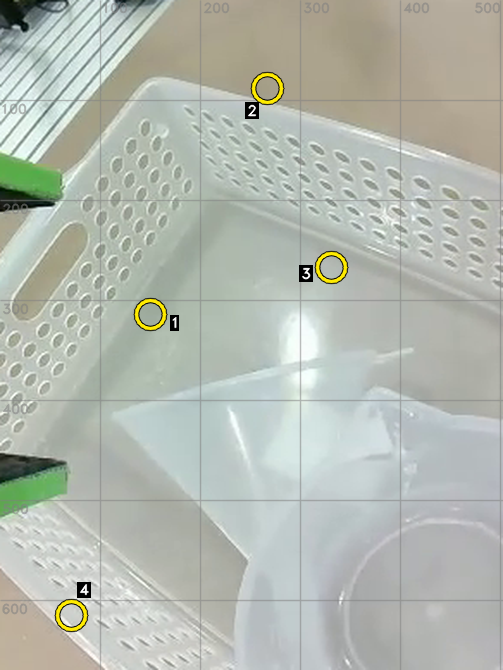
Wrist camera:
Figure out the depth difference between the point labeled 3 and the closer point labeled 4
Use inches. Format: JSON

{"value_in": 4.2}

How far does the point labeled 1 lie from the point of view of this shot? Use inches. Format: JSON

{"value_in": 12.6}

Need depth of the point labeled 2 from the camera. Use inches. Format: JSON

{"value_in": 14.3}

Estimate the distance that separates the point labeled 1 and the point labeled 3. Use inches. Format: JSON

{"value_in": 3.8}

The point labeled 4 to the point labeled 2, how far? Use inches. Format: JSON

{"value_in": 12.1}

